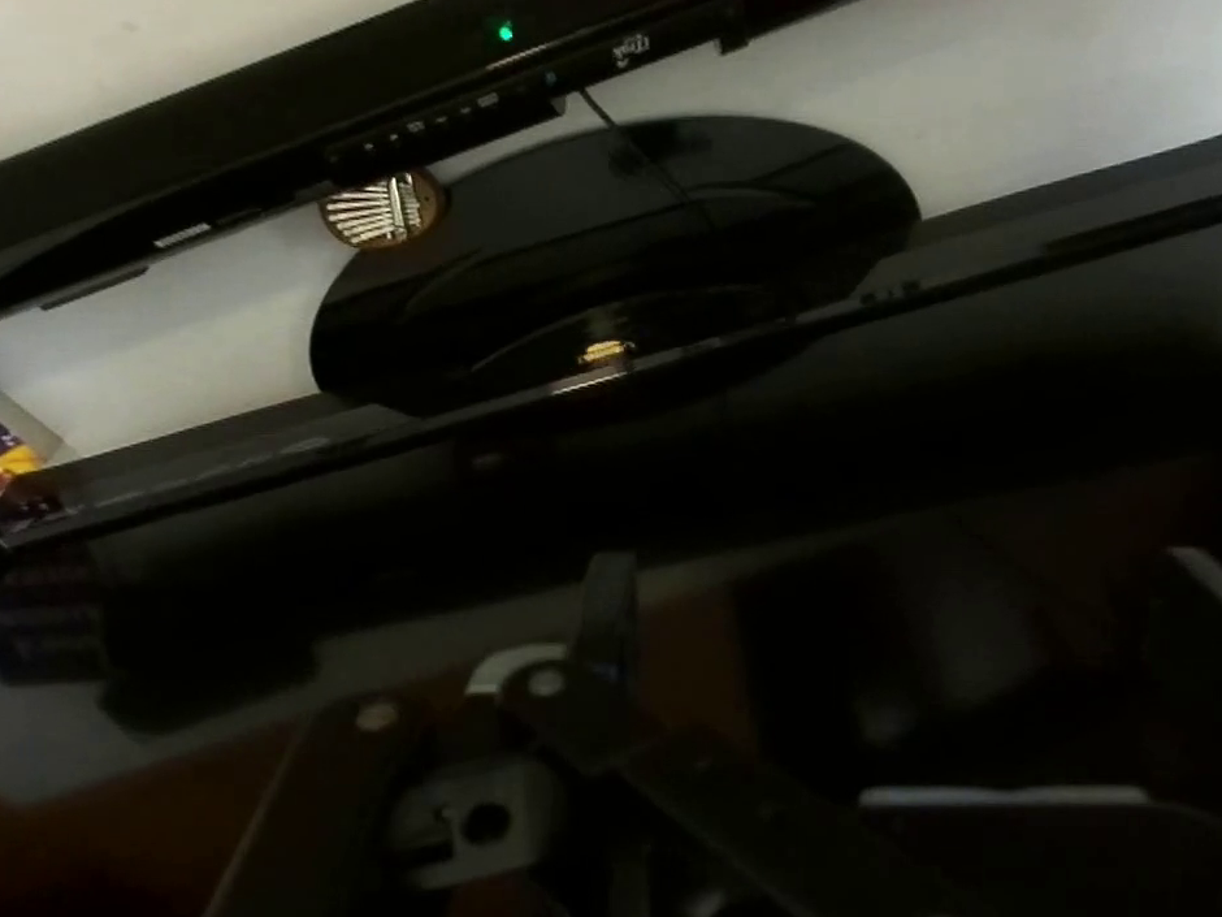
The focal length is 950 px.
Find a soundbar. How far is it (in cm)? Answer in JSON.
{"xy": [455, 69], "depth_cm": 47.2}
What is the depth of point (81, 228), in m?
0.491
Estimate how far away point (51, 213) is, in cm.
49.4
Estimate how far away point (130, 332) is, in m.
0.611
